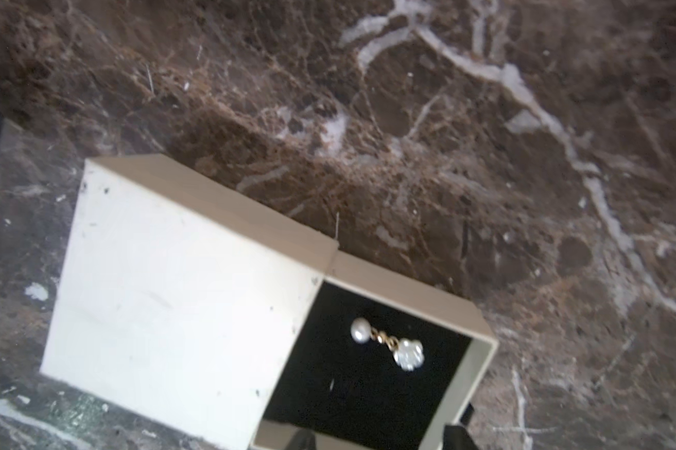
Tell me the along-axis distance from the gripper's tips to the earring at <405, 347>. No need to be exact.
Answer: 0.05 metres more.
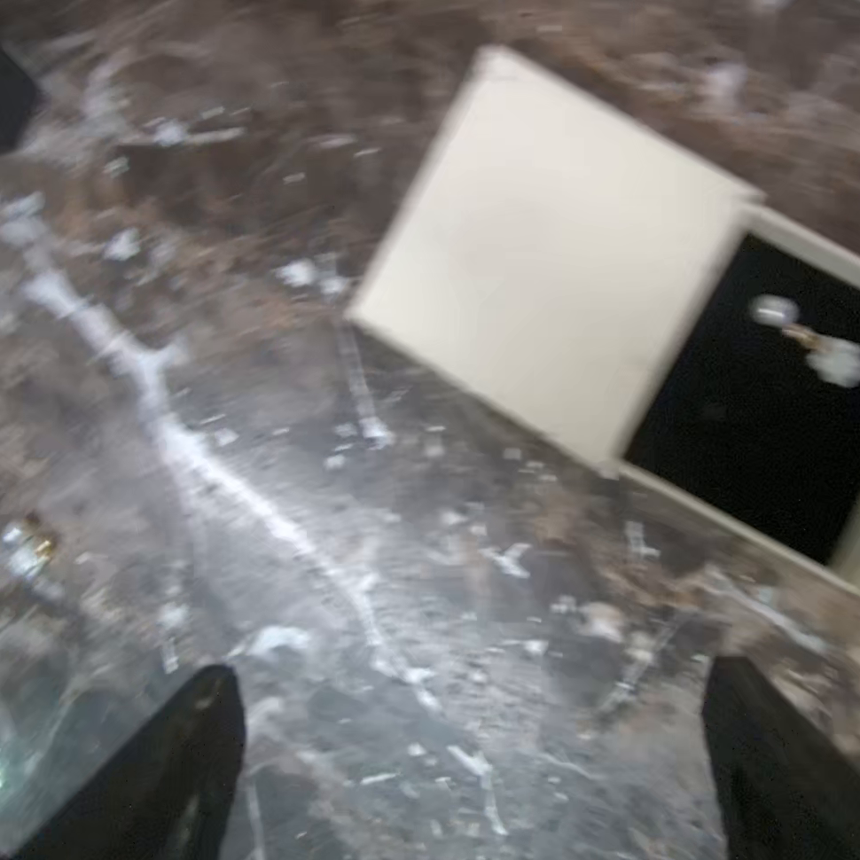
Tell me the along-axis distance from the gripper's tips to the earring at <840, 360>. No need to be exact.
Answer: 0.09 metres more.
